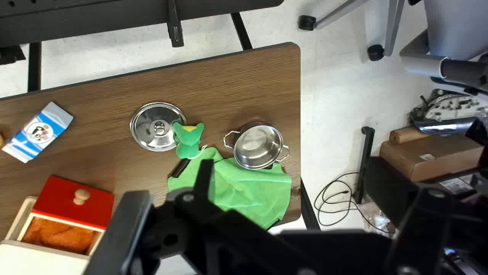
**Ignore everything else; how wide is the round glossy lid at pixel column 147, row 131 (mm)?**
Around 75 millimetres, I'd say.

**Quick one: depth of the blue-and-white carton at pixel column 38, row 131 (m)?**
0.425 metres, roughly.

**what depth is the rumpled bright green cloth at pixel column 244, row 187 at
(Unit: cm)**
That's 58.8 centimetres.

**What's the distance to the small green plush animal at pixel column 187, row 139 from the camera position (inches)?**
Depth: 19.4 inches.

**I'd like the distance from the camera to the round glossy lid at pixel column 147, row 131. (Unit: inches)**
Roughly 19.8 inches.

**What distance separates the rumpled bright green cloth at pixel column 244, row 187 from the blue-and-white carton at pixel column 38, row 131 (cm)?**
Roughly 37.0 centimetres.

